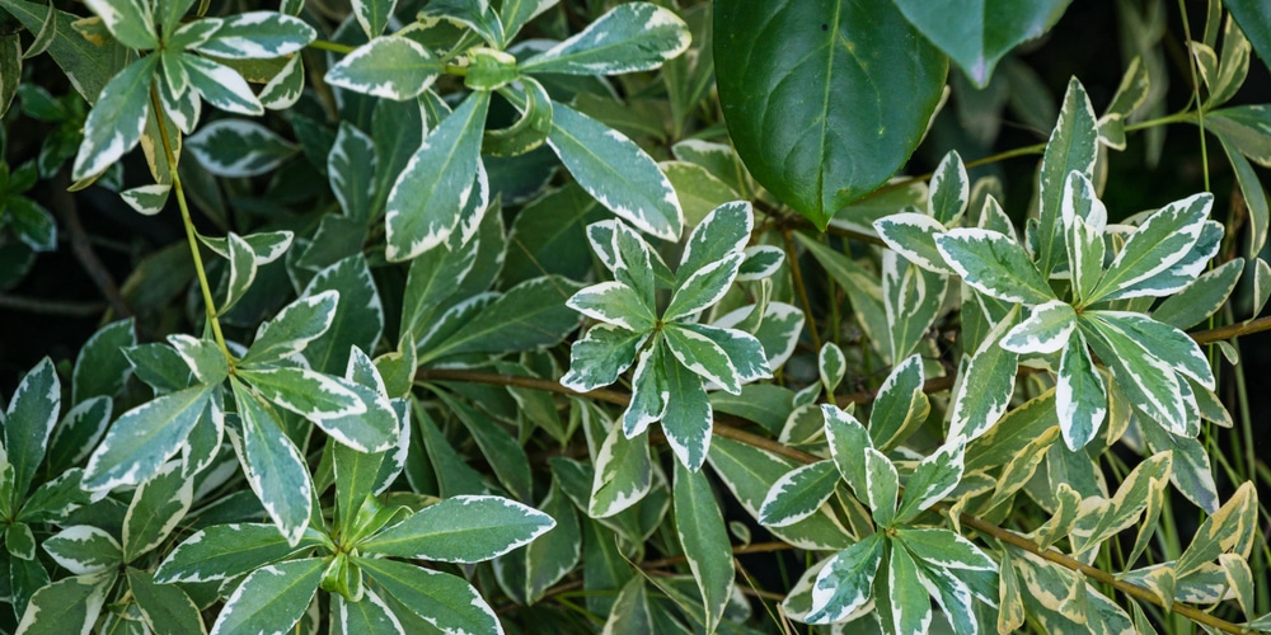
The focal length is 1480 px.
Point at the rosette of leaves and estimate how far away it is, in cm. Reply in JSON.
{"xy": [1074, 296], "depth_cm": 45.4}
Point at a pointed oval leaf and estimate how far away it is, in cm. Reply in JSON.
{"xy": [460, 530], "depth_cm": 45.3}
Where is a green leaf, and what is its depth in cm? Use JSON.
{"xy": [1058, 169], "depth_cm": 48.5}
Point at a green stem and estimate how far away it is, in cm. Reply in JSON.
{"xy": [188, 227], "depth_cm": 45.3}
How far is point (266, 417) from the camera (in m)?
0.437
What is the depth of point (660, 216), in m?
0.453
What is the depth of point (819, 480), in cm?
48.2
